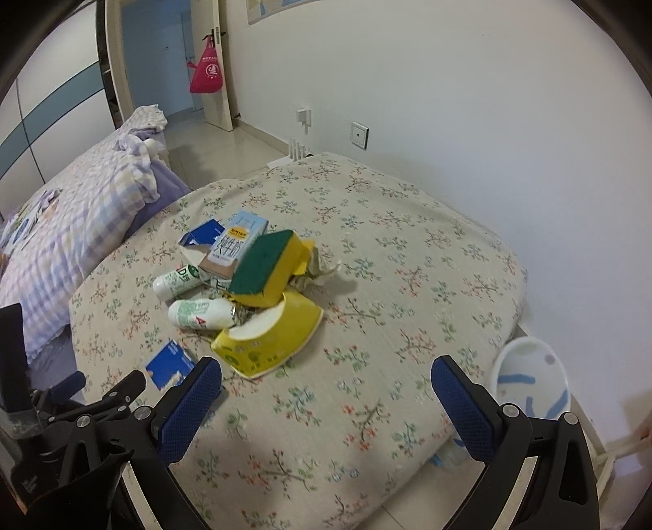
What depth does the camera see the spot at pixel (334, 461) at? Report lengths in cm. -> 21.1 cm.
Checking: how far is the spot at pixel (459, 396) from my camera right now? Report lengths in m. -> Depth: 0.080 m.
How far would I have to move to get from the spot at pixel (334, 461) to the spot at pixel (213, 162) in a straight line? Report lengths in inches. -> Somewhere around 69.1 in.
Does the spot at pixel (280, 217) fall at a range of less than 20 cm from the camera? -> no
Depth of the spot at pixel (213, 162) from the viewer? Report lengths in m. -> The spot at pixel (213, 162) sits about 1.418 m away.
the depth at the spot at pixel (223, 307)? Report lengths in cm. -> 27.0 cm, roughly.
